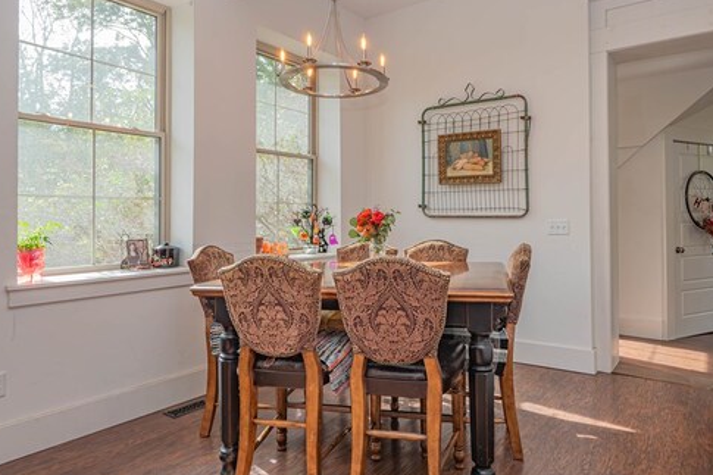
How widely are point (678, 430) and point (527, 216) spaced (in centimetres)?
181

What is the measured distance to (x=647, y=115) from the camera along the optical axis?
466cm

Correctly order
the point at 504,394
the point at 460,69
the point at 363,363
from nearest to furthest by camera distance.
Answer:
the point at 363,363, the point at 504,394, the point at 460,69

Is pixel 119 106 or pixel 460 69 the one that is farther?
pixel 460 69

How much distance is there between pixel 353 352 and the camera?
207cm

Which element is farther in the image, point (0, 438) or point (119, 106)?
point (119, 106)

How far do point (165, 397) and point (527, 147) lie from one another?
10.1 ft

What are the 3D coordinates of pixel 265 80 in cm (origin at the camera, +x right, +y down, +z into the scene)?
(-73, -128, 418)

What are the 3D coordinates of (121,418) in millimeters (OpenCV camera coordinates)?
(-1307, 1009, 3041)

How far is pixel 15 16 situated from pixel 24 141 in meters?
0.64

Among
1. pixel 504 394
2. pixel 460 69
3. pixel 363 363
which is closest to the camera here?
pixel 363 363

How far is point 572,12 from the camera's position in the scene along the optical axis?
362 cm

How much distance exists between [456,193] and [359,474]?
281cm

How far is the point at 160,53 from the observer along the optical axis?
3.49 meters

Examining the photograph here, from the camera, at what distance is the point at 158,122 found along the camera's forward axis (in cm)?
351

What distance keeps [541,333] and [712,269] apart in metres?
2.54

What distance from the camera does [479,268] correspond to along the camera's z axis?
2.81 m

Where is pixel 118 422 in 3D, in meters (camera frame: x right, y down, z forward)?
(-1.31, 1.03, 3.02)

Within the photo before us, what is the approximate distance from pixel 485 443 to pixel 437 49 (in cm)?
344

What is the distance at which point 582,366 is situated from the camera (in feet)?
12.0

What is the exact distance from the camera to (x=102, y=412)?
2964mm

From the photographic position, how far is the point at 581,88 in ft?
11.9

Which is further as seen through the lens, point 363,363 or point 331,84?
point 331,84
